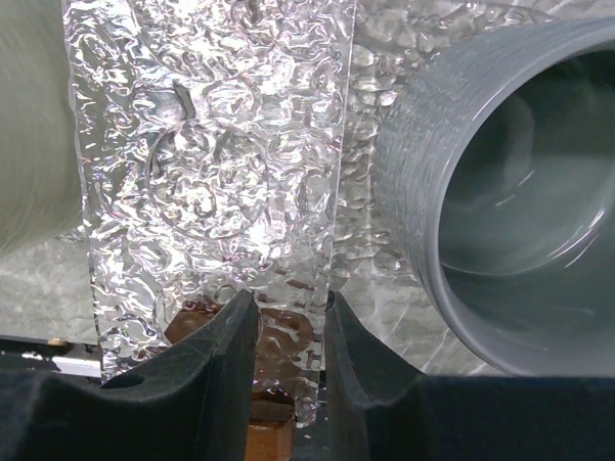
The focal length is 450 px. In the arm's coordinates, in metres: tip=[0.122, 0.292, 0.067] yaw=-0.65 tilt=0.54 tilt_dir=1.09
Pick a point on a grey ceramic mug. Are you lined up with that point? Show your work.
Grey ceramic mug: pixel (554, 169)
Going straight down, the gripper lands at: (290, 298)
Gap right in the image ≈ 0.102 m
Gap up in the image ≈ 0.036 m
Image right, in the arm's axes = (cos(yaw), sin(yaw)) = (cos(-0.65), sin(-0.65)) = (0.796, -0.605)
Image up, in the arm's axes = (-sin(yaw), cos(yaw)) = (0.605, 0.796)
Move = gap right × image right + gap up × image up = 0.102 × (0.796, -0.605) + 0.036 × (0.605, 0.796) = (0.103, -0.033) m
Target = tip + move = (0.122, 0.292) + (0.103, -0.033) = (0.225, 0.259) m
Length of the move = √(0.103² + (-0.033)²) = 0.108 m
Lined up (within 0.02 m)? 0.108 ≥ 0.02, so no
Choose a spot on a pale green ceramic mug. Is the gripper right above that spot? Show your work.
Pale green ceramic mug: pixel (0, 160)
Going straight down, the gripper lands at: (290, 298)
Gap right in the image ≈ -0.065 m
Gap up in the image ≈ 0.051 m
Image right, in the arm's axes = (cos(yaw), sin(yaw)) = (cos(-0.65), sin(-0.65)) = (0.796, -0.605)
Image up, in the arm's axes = (-sin(yaw), cos(yaw)) = (0.605, 0.796)
Move = gap right × image right + gap up × image up = -0.065 × (0.796, -0.605) + 0.051 × (0.605, 0.796) = (-0.021, 0.080) m
Target = tip + move = (0.122, 0.292) + (-0.021, 0.080) = (0.101, 0.372) m
Length of the move = √((-0.021)² + 0.080²) = 0.083 m
Lined up (within 0.02 m)? 0.083 ≥ 0.02, so no
